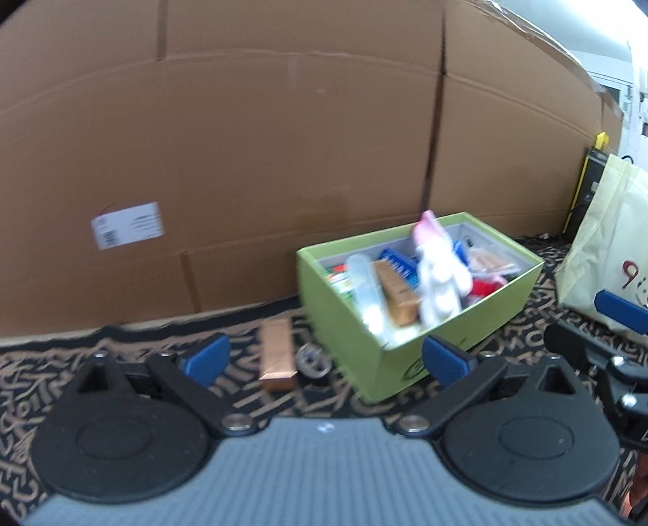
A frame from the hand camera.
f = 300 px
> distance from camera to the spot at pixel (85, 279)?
The camera is 29.0 centimetres from the spot at pixel (85, 279).
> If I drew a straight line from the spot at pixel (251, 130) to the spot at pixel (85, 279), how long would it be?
Estimated: 27.6 centimetres.
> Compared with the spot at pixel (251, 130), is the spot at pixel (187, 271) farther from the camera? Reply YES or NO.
YES
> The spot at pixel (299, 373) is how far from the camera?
30.1 centimetres from the camera.
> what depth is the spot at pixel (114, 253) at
Around 29.4 centimetres.
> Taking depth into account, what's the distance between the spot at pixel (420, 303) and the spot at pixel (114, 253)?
About 35.3 centimetres.
